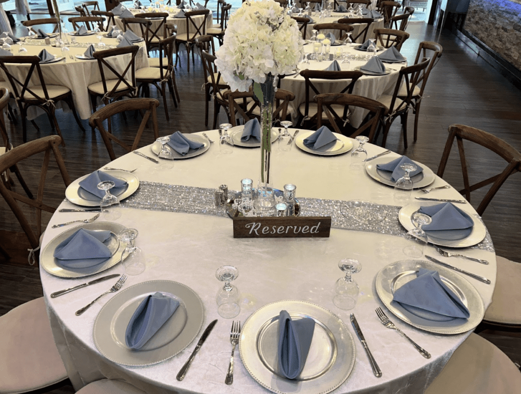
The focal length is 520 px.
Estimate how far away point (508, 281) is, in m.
2.115
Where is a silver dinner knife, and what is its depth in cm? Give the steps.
Pixel: (83, 285)
Edge pixels: (50, 296), (118, 274)
Size in the image = √((118 - 50)² + (296 - 274)²) = 71 px
Actual size ≈ 21.7 cm
Distance = focal length · actual size / size in the image = 520 · 21.7 / 71 = 158.9 cm
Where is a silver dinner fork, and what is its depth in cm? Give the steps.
Pixel: (234, 344)
Edge pixels: (228, 384), (236, 321)
Size in the image = √((236 - 228)² + (384 - 321)²) = 64 px
Actual size ≈ 17.5 cm
Distance = focal length · actual size / size in the image = 520 · 17.5 / 64 = 142.2 cm
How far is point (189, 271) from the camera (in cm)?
167.5
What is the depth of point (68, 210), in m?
1.955
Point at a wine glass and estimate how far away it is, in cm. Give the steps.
Pixel: (228, 292)
Edge pixels: (226, 265), (229, 318)
Size in the image = √((229 - 226)² + (318 - 265)²) = 53 px
Actual size ≈ 15.5 cm
Distance = focal length · actual size / size in the image = 520 · 15.5 / 53 = 152.1 cm
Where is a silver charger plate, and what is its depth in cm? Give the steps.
Pixel: (163, 337)
Edge pixels: (93, 338), (202, 307)
Size in the image = √((202 - 93)² + (338 - 307)²) = 113 px
Actual size ≈ 31.8 cm
Distance = focal length · actual size / size in the image = 520 · 31.8 / 113 = 146.3 cm
